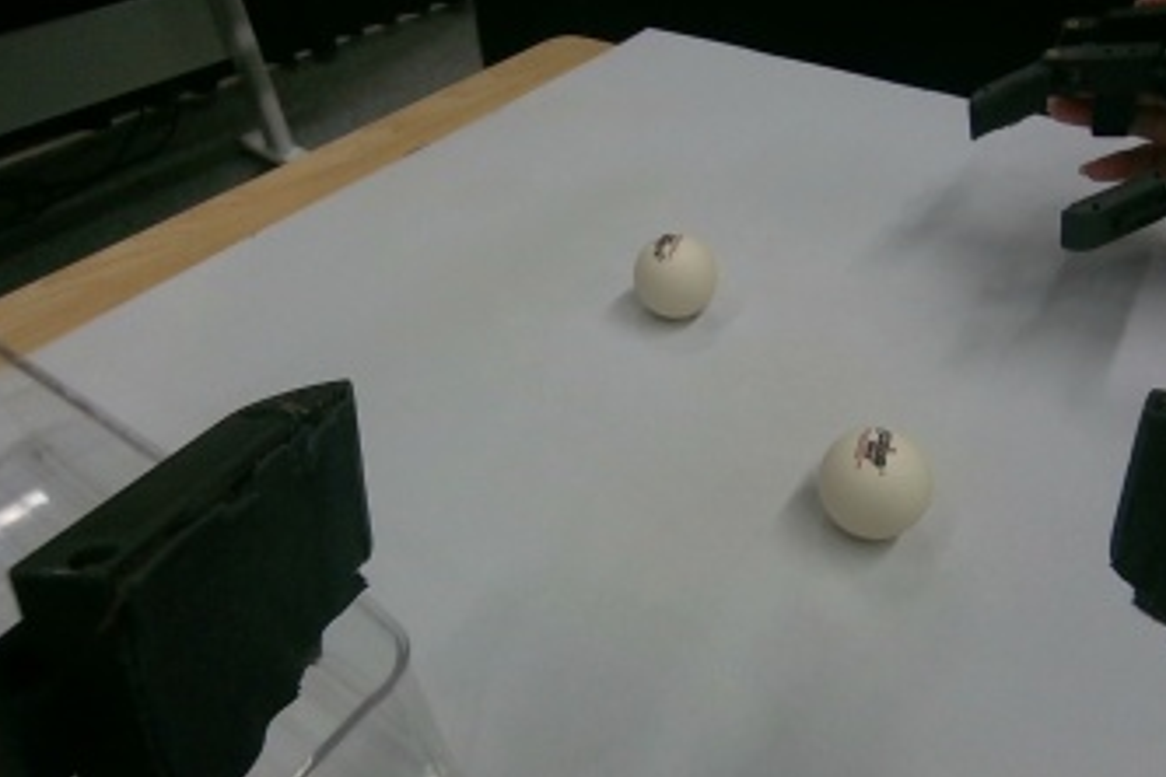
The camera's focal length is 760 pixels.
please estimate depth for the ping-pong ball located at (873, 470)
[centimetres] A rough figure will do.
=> around 26 cm
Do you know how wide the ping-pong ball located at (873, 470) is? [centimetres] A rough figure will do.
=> around 4 cm
